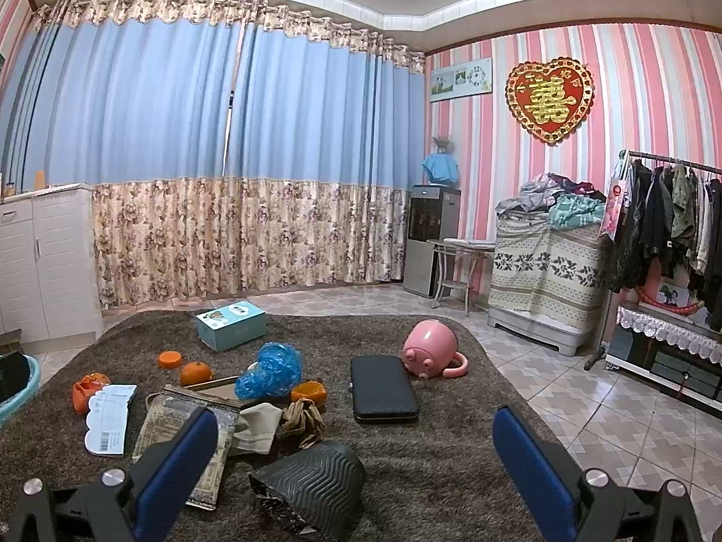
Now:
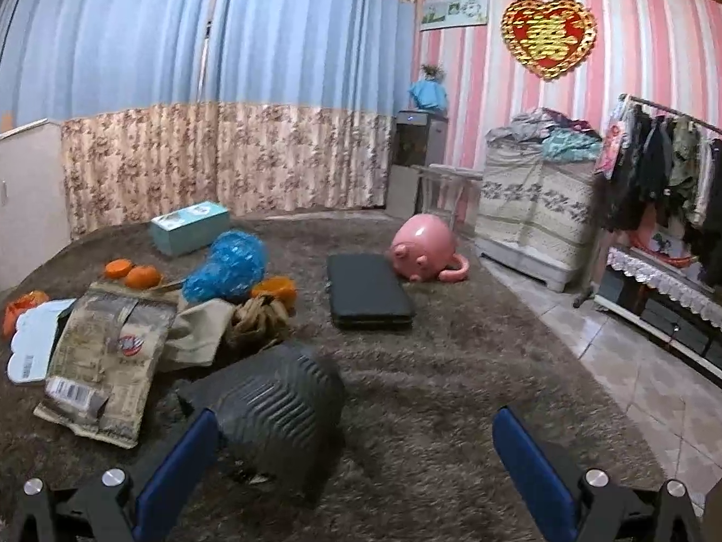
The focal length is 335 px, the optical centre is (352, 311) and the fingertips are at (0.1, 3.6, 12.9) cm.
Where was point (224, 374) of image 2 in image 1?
[283, 463]
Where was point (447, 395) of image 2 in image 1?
[439, 474]
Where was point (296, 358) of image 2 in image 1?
[333, 454]
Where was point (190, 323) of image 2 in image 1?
[247, 421]
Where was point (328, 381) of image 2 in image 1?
[354, 469]
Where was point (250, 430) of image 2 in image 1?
[305, 500]
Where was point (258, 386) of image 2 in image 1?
[309, 472]
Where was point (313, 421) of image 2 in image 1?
[345, 494]
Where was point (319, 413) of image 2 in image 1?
[348, 489]
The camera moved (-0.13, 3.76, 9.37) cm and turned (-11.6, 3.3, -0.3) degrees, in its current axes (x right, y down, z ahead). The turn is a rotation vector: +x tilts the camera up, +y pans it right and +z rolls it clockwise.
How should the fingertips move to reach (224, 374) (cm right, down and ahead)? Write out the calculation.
In image 1: (283, 463)
Lens distortion: significant, but it mostly cancels in the depth
Corrected for the turn = (283, 463) rotated by (11.6, -3.3, 0.3) degrees = (267, 388)
Parallax in x = 267 − 224 = 43 px
Pixels from centre = 267 − 352 = -85 px
Depth = (focal length × move right − pixels from centre × move ahead) ÷ parallax = (335 × (-0.13) − (-85) × 9.37) ÷ 43 = (-43.55 − (-796.45)) ÷ 43 = 752.9 ÷ 43 = 17.5 cm
Right of the camera ≈ -7.2 cm
Down from the camera ≈ 3.5 cm
Offset = (right, down, depth) − fingertips = (-7.2, 3.5, 17.5) − (0.1, 3.6, 12.9) = (-7.3, -0.1, 4.6) cm
Between the fingers? no
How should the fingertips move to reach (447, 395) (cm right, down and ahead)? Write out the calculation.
In image 1: (439, 474)
Lens distortion: too large to triangulate
Estimated depth ≈ 22.8 cm
Right of the camera ≈ 6.8 cm
Down from the camera ≈ 6.0 cm
Offset = (right, down, depth) − fingertips = (6.8, 6.0, 22.8) − (0.1, 3.6, 12.9) = (6.7, 2.4, 9.9) cm
Between the fingers? no
